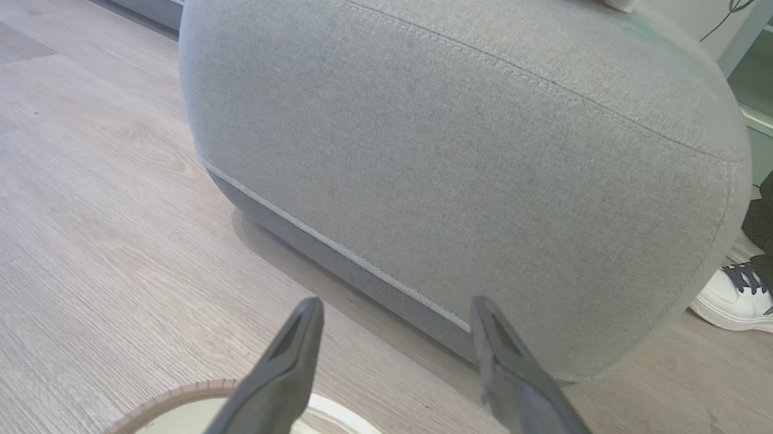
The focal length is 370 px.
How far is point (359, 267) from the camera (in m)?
0.409
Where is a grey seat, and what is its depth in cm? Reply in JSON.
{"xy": [455, 153], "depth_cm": 27.7}
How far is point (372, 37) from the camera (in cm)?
28.0
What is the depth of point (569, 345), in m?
0.321
